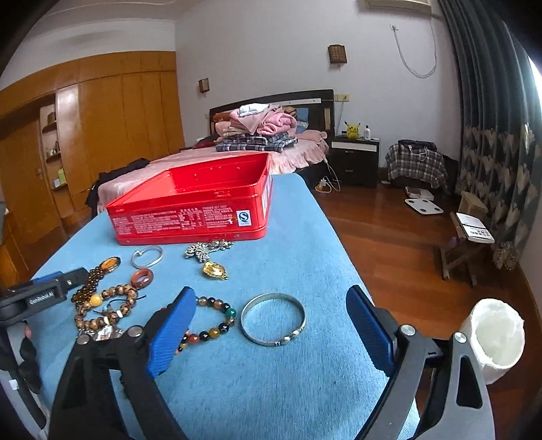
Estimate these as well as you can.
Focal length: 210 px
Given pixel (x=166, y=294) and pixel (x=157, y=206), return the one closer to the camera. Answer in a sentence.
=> Pixel (x=166, y=294) is closer to the camera.
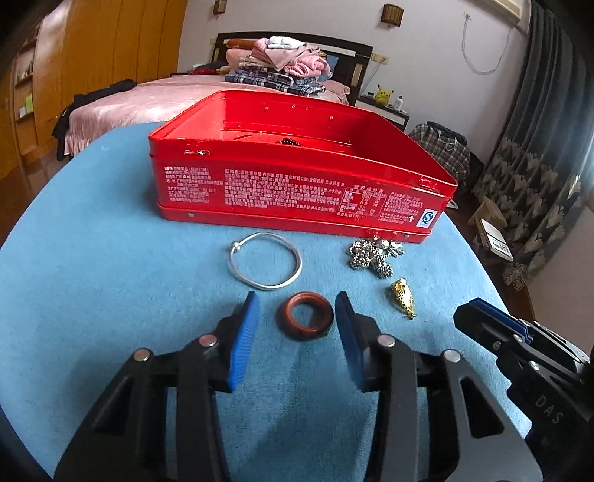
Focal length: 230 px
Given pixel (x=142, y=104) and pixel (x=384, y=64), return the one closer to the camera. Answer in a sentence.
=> Pixel (x=142, y=104) is closer to the camera.
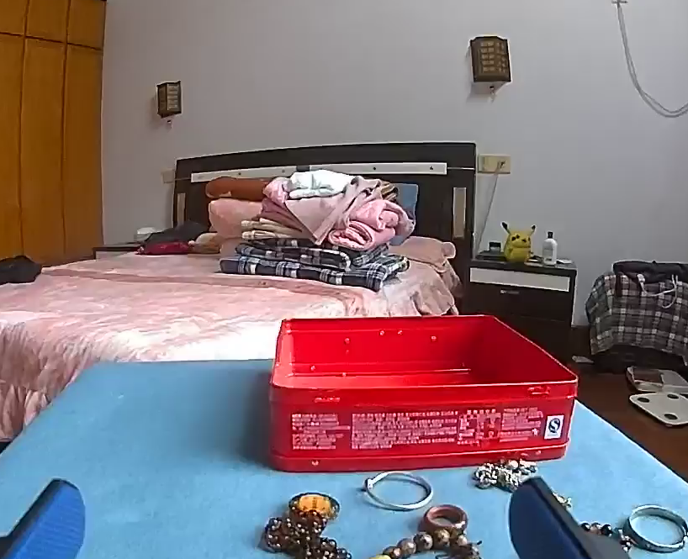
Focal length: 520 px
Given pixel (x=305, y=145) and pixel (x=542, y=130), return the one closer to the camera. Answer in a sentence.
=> Pixel (x=542, y=130) is closer to the camera.
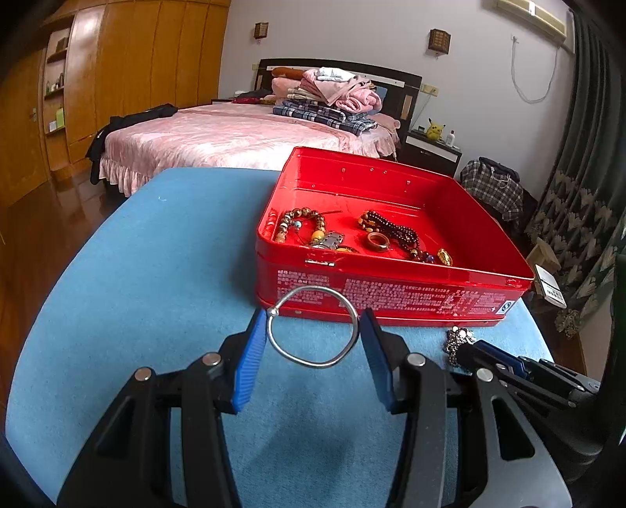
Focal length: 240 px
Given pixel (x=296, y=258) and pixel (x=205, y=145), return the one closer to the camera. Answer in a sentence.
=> Pixel (x=296, y=258) is closer to the camera.
